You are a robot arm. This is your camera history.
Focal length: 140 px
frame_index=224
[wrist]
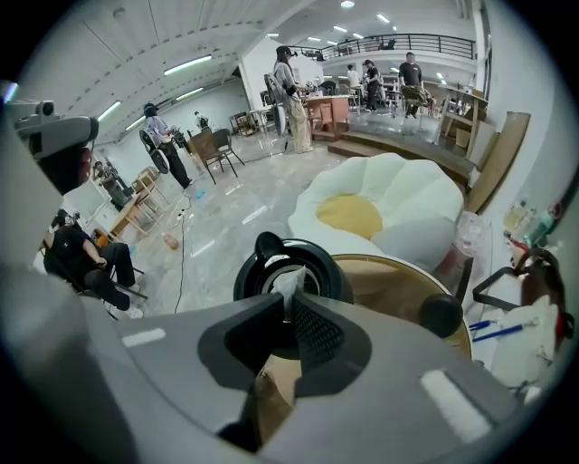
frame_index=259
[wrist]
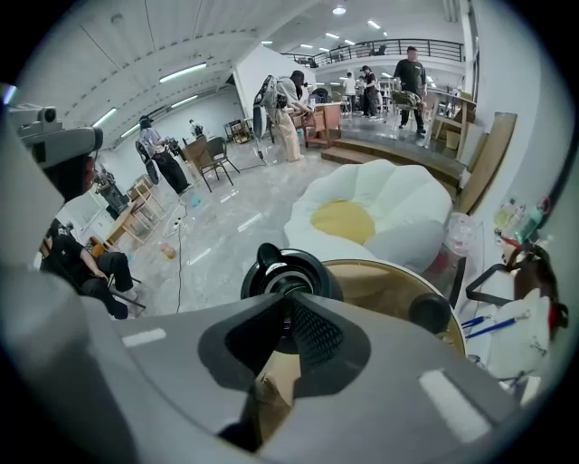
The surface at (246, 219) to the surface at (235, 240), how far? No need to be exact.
Somewhere around 0.25 m.

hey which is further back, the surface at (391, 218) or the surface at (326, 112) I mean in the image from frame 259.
The surface at (326, 112) is deeper.

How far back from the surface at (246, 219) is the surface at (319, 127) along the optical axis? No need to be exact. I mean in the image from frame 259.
0.52 m.

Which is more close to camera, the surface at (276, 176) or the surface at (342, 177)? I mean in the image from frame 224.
Looks like the surface at (342, 177).

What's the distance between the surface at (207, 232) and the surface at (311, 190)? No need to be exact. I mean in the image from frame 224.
About 1.02 m, straight-line.

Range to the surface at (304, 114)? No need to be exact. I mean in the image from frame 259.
It's about 2.00 m away.

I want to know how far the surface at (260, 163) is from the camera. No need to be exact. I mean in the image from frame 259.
Somewhere near 2.31 m.

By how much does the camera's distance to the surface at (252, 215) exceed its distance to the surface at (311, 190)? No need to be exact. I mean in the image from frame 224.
Roughly 0.25 m farther from the camera.

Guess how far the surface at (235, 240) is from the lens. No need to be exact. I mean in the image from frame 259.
Looks like 1.11 m.

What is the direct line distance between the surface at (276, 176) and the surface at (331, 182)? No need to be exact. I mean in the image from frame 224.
approx 0.91 m

